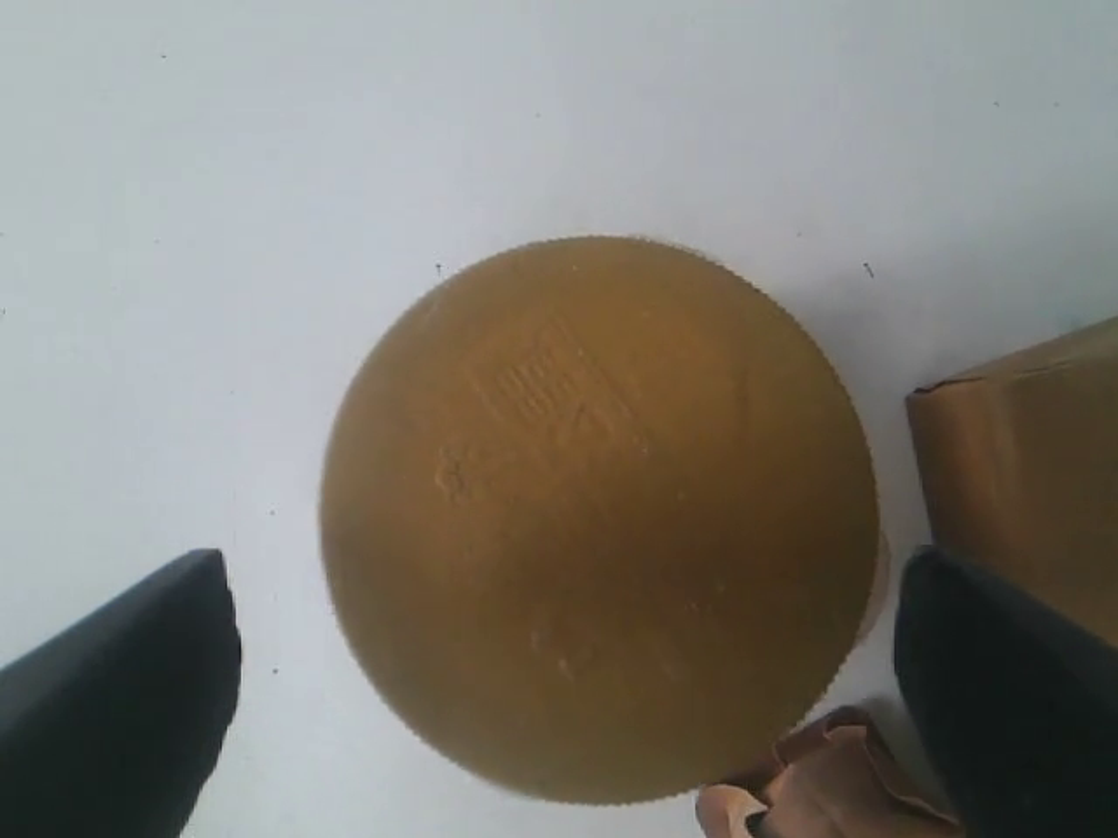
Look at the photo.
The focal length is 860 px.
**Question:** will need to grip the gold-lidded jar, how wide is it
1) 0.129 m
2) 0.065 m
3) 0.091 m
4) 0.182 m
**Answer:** 3

